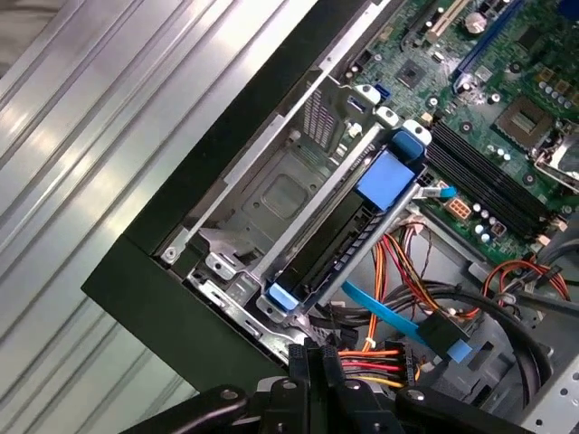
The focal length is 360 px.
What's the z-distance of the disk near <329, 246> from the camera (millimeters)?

It's roughly 198mm from the lens.

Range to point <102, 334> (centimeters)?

Point <102, 334> sits about 36.0cm away.

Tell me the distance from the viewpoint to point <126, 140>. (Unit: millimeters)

Somewhere near 364mm.

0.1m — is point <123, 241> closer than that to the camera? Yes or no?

no

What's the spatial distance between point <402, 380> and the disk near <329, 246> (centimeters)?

About 7.7cm, straight-line.

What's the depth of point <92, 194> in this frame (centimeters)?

Somewhere near 36.4cm.

